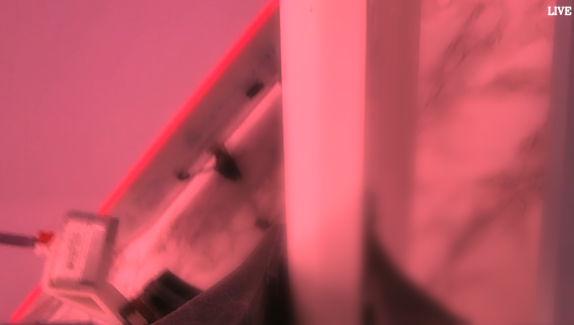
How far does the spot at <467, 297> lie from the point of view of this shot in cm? Approximately 44.6 centimeters.
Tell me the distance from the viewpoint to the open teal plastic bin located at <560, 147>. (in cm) Approximately 29.8 centimeters.
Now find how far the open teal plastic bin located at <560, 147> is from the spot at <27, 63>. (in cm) Approximately 61.2 centimeters.
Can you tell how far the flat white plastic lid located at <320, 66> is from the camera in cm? Approximately 8.9 centimeters.
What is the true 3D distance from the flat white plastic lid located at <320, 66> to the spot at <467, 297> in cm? Approximately 41.7 centimeters.
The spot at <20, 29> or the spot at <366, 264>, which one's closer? The spot at <366, 264>.
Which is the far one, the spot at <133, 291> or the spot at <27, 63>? The spot at <133, 291>.
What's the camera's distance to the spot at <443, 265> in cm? Approximately 47.1 centimeters.
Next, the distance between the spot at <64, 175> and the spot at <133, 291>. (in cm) Approximately 20.7 centimeters.
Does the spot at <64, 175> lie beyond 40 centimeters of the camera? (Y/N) Y.
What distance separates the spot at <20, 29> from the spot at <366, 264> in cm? Approximately 63.5 centimeters.
